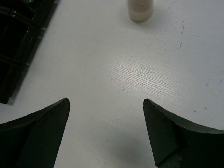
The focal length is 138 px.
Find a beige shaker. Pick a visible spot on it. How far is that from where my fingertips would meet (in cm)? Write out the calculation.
Where the fingertips would meet: pixel (106, 101), depth ≈ 14.9 cm
Beige shaker: pixel (140, 8), depth ≈ 30.4 cm
Ahead = object depth − fingertip depth = 30.4 − 14.9 = 15.5 cm
Right of the fingertips ≈ 6.9 cm
Down from the fingertips ≈ -18.9 cm
Distance = √(ahead² + right² + down²) = √(15.5² + 6.9² + (-18.9)²) = 25.4 cm
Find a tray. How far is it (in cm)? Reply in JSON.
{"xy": [17, 35], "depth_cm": 44.9}
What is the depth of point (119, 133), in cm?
32.7
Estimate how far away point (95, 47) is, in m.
0.37
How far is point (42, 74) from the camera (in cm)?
40.7
